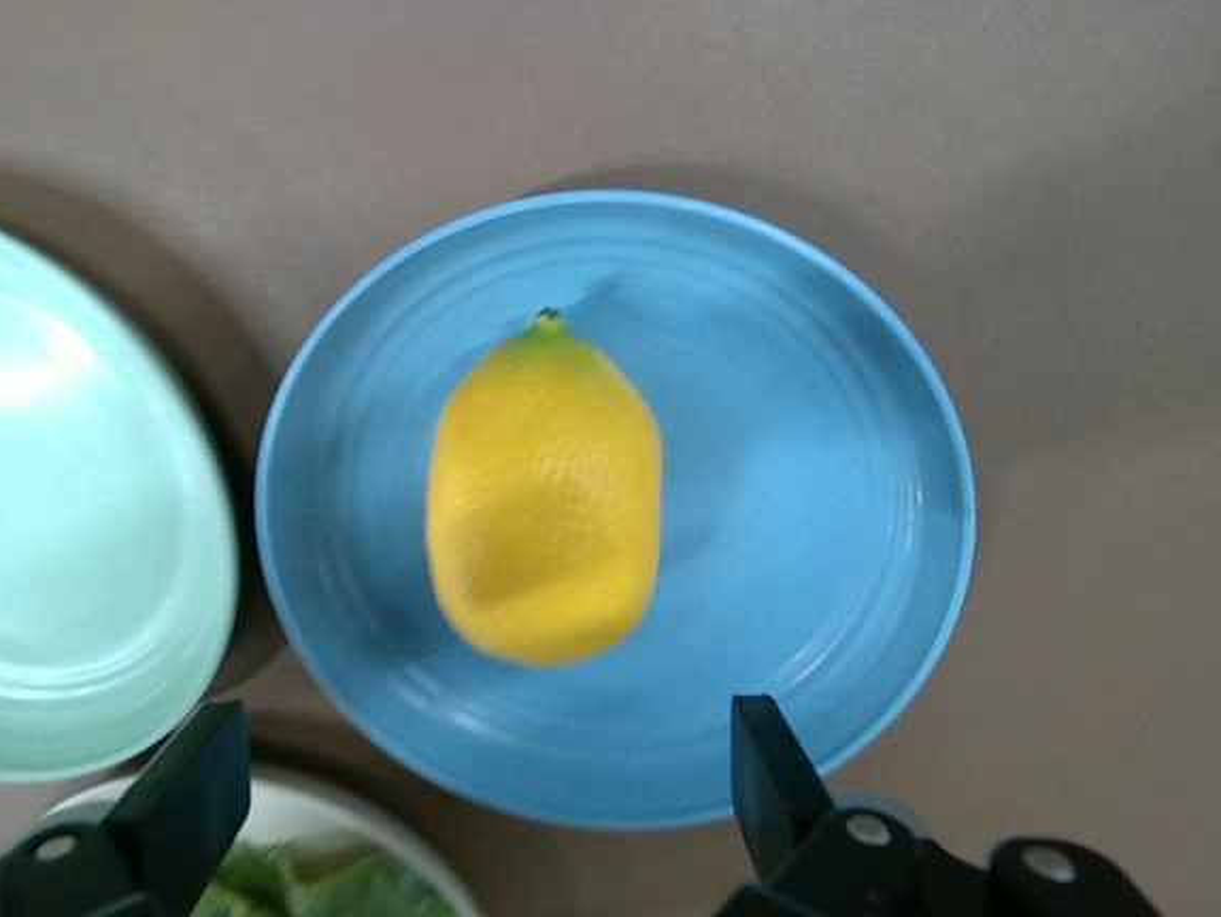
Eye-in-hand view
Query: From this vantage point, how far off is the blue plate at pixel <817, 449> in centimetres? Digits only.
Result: 22.6
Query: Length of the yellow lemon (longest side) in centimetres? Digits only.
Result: 9.0
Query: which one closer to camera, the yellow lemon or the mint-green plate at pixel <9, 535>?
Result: yellow lemon
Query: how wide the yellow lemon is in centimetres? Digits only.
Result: 5.7
